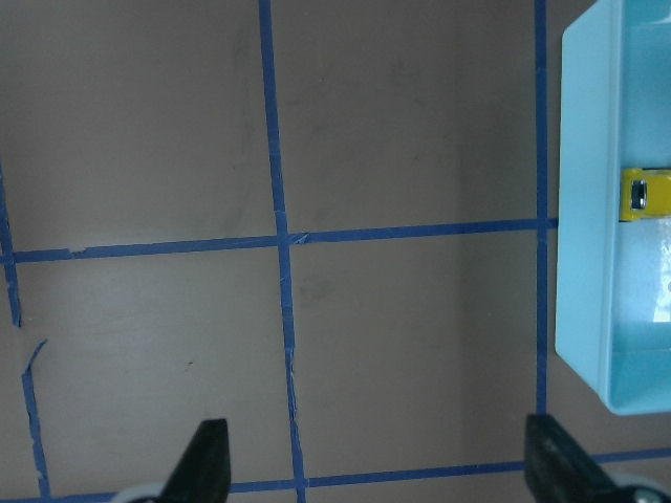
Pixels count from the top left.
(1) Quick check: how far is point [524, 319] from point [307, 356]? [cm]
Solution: approx 20.8 centimeters
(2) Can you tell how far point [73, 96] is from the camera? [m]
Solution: 0.418 meters from the camera.
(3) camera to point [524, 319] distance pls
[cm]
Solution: About 46.1 centimeters.
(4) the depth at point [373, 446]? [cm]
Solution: 47.6 centimeters from the camera.
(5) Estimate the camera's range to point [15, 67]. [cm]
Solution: That's 41.2 centimeters.
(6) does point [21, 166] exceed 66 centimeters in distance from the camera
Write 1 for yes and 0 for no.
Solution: 0
